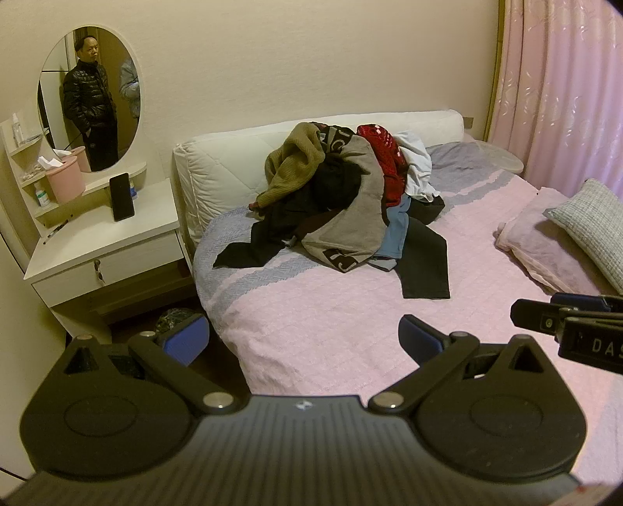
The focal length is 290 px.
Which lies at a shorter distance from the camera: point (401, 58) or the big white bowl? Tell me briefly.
This photo doesn't show any big white bowl.
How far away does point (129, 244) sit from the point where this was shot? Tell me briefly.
That's 760 mm.
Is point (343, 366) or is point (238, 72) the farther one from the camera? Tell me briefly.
That's point (238, 72).
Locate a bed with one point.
(331, 331)
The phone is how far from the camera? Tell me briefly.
That's 796 mm.
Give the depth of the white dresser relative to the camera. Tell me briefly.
Its depth is about 720 mm.
